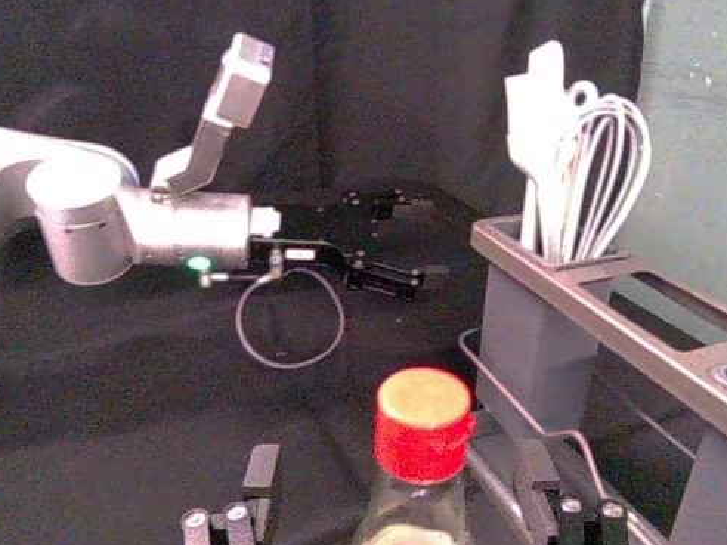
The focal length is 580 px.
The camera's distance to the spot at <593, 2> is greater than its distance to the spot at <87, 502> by 46.9 cm.
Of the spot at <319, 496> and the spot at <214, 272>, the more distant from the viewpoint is the spot at <214, 272>.
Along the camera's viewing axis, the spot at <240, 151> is 82.5 cm out.
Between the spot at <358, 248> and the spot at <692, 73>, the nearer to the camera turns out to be the spot at <358, 248>.
